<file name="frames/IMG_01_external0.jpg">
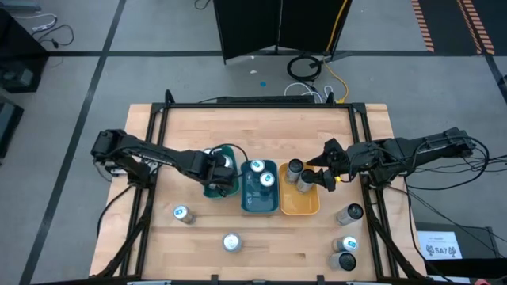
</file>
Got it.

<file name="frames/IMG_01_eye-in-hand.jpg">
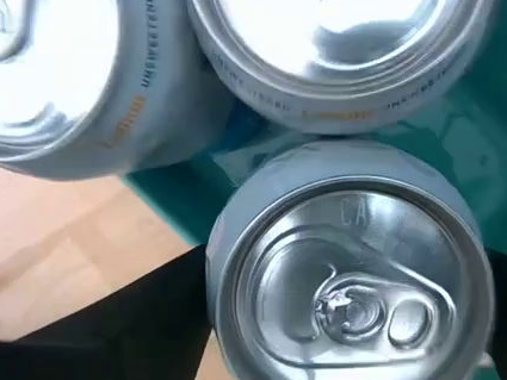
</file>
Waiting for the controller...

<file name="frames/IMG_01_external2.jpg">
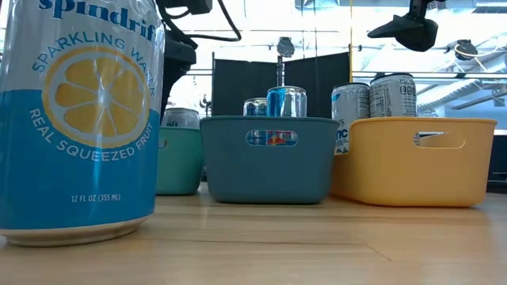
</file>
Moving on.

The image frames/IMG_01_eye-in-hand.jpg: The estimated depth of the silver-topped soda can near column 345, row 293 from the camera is 3 in.
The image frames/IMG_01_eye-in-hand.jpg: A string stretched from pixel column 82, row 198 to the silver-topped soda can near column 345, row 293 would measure 7 in.
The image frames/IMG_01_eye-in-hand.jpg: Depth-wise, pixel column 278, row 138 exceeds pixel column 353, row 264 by 4 in.
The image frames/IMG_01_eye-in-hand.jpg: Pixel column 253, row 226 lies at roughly 3 in from the camera.
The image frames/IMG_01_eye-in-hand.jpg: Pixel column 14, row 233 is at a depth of 9 in.
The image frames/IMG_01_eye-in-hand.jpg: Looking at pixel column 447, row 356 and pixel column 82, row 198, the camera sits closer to pixel column 447, row 356.
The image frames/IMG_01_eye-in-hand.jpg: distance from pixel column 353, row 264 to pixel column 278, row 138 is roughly 5 in
